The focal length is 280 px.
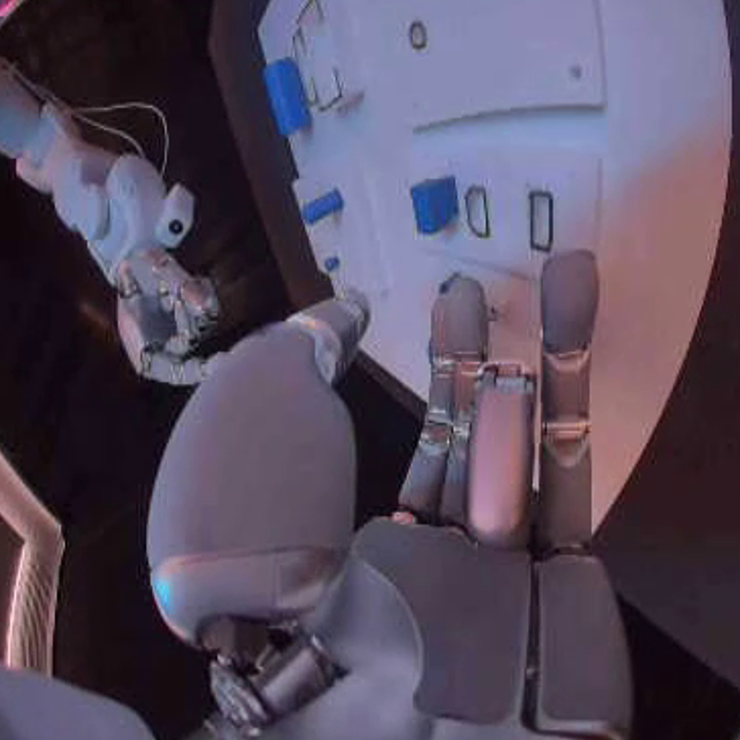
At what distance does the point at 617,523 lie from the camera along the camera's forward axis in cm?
13.9

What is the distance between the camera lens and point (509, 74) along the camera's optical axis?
81mm

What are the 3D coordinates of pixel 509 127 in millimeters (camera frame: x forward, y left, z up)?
(99, -64, 92)

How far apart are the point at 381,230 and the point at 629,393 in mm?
209

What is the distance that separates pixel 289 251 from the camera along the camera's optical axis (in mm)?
540

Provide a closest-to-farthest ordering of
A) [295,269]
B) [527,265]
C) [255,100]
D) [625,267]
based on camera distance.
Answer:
[625,267]
[527,265]
[255,100]
[295,269]

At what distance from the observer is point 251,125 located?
1.328ft

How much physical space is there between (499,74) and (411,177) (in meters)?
0.088

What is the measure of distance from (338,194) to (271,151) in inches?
9.57

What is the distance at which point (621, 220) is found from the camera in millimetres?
77

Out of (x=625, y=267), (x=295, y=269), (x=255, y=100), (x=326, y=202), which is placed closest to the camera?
(x=625, y=267)

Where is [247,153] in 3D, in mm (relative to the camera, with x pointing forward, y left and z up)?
(498, 274, 375)

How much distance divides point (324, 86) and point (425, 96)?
93 mm

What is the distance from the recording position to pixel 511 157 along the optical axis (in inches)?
4.14

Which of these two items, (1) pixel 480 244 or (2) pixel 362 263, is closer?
(1) pixel 480 244

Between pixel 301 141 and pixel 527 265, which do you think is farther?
pixel 301 141

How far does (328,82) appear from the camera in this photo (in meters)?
0.158

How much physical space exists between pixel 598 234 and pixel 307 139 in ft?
0.938

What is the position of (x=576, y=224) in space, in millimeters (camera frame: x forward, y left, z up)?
(93, -90, 51)

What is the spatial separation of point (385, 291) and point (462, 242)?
0.127 metres

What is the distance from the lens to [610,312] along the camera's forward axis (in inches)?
3.91

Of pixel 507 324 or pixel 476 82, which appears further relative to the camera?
pixel 507 324

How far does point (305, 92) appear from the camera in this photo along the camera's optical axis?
0.207 metres
